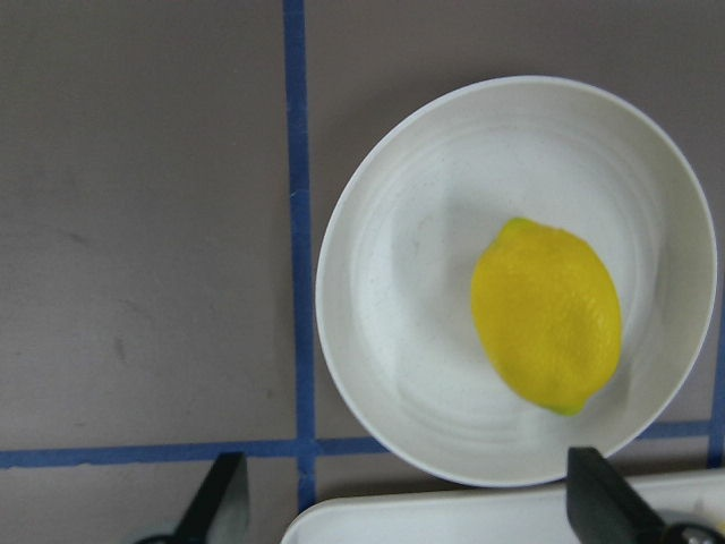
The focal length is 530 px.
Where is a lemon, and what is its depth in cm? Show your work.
Pixel: (545, 316)
Edges: (484, 252), (609, 377)
Size in the image = sqrt((609 - 484)^2 + (377 - 252)^2) = 177 px
True size ≈ 7.4 cm
Depth = focal length * true size / size in the image = 530 * 7.4 / 177 = 22.2 cm
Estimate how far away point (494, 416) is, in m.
0.282
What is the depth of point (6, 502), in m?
0.277
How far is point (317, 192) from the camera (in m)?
0.263
